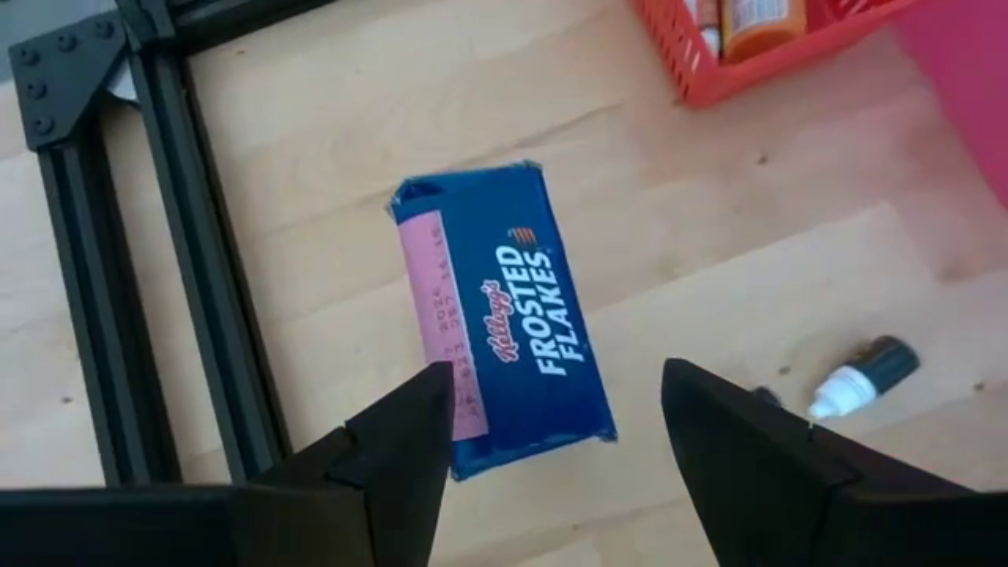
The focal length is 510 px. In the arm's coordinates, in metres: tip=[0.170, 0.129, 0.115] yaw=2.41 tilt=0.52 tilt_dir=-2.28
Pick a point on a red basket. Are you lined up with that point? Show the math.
Red basket: pixel (681, 46)
Where the gripper would land: (551, 377)
Gap right in the image: about 0.063 m
Gap up in the image: about 0.140 m
Image right, in the arm's axes = (cos(yaw), sin(yaw)) = (cos(2.41), sin(2.41)) = (-0.744, 0.668)
Image up, in the arm's axes = (-sin(yaw), cos(yaw)) = (-0.668, -0.744)
Move = gap right * image right + gap up * image up = 0.063 * (-0.744, 0.668) + 0.140 * (-0.668, -0.744) = (-0.140, -0.062) m
Goal = tip + move = (0.170, 0.129) + (-0.140, -0.062) = (0.030, 0.067) m
Length of the move = sqrt((-0.140)^2 + (-0.062)^2) = 0.153 m
Lined up (within 0.02 m)? 0.153 >= 0.02, so no
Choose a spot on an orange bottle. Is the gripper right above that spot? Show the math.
Orange bottle: pixel (761, 22)
Where the gripper would land: (551, 377)
Gap right in the image: about 0.099 m
Gap up in the image: about 0.153 m
Image right, in the arm's axes = (cos(yaw), sin(yaw)) = (cos(2.41), sin(2.41)) = (-0.744, 0.668)
Image up, in the arm's axes = (-sin(yaw), cos(yaw)) = (-0.668, -0.744)
Move = gap right * image right + gap up * image up = 0.099 * (-0.744, 0.668) + 0.153 * (-0.668, -0.744) = (-0.176, -0.048) m
Goal = tip + move = (0.170, 0.129) + (-0.176, -0.048) = (-0.006, 0.081) m
Length of the move = sqrt((-0.176)^2 + (-0.048)^2) = 0.182 m
Lined up (within 0.02 m)? 0.182 >= 0.02, so no
